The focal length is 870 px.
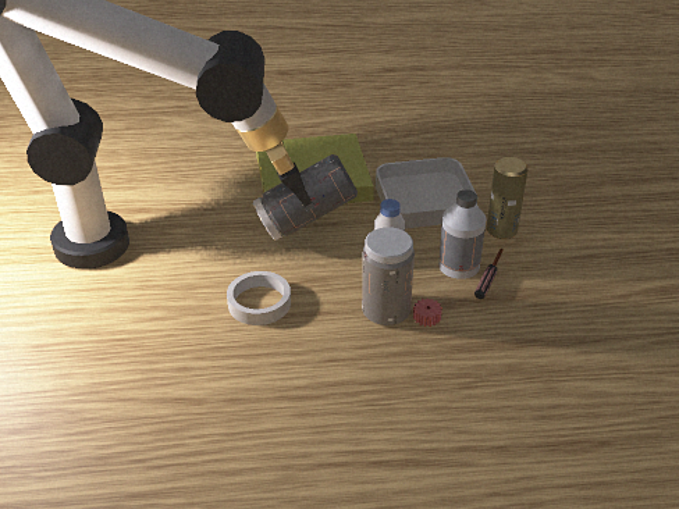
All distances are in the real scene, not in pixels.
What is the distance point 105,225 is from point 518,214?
65.8 cm

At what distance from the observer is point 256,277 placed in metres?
1.34

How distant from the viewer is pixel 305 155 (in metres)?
1.58

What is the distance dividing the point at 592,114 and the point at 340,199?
26.42 inches

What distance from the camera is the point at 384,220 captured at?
4.367ft

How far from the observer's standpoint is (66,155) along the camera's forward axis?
49.68 inches

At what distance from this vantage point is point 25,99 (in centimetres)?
122.1

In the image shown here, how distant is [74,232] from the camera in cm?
137.2

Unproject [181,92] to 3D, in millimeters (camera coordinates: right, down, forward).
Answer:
(-320, -330, 1811)

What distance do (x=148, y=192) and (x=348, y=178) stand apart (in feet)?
1.31

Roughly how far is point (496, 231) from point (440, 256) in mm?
123

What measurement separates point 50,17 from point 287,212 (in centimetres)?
42.5

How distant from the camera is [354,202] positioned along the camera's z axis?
4.985 feet

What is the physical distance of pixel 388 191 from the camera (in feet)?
5.06

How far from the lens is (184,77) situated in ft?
3.90

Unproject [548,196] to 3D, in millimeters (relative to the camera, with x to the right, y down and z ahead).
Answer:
(372, -103, 1533)

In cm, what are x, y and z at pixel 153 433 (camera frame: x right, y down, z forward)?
(-24.0, 23.2, 114.0)
